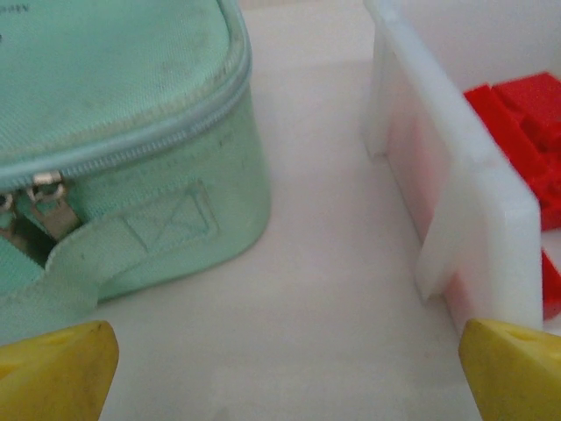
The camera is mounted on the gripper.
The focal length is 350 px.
Question: Find out if pixel (504, 342) is farther than 0.032 m from the camera
Answer: Yes

Question: The pouch located at (123, 149) closer than pixel (241, 217)?
Answer: Yes

Question: the depth at pixel (512, 360) (metres)? Round it.
Answer: 0.07 m

Question: Out of pixel (131, 82) and pixel (300, 41), which is closer in?
Answer: Pixel (131, 82)

Question: What's the spatial distance between the pouch located at (123, 149) and pixel (44, 352) (metres)? Round it.
Answer: 0.06 m

Question: depth from camera for pixel (44, 352)
Report lengths in metres. Round it.
Answer: 0.07 m

Question: So how far away from us is pixel (438, 245) in this picture (metres)? Round it.
Answer: 0.12 m

